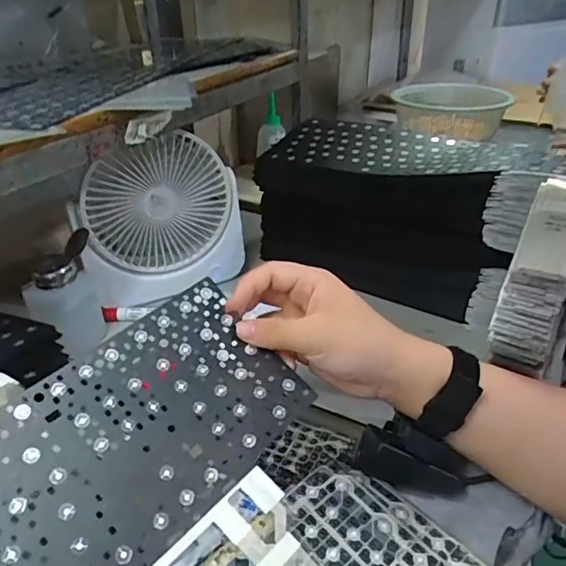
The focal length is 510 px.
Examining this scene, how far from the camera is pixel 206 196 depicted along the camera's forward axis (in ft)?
2.007

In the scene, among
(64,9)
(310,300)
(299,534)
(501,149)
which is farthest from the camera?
(64,9)

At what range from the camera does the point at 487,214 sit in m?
0.489

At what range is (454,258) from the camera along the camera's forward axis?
55.4 cm

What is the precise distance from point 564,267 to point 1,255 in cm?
67.3

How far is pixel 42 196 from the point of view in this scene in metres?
0.706

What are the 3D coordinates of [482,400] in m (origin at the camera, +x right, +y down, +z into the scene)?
(0.138, 0.081, 0.353)

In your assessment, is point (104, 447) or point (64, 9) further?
point (64, 9)

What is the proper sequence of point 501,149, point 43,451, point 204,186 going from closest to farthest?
point 43,451, point 501,149, point 204,186

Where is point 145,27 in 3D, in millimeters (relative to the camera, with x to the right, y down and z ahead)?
(-200, -373, 748)

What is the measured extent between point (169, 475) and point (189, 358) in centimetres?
7.9

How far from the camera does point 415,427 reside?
1.210 ft

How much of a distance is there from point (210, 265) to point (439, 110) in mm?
894

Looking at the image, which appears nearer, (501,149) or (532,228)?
(532,228)

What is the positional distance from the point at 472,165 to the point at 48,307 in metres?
0.449

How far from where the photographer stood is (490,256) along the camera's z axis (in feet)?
1.725

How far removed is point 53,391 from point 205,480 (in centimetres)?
10.9

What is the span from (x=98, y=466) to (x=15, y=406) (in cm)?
6.1

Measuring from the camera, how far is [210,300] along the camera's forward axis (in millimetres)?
379

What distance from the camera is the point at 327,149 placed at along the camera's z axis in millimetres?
620

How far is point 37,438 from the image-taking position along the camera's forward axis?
300 millimetres

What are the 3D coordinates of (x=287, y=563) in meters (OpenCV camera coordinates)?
(0.003, 0.160, 0.293)

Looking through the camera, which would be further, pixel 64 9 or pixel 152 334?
pixel 64 9
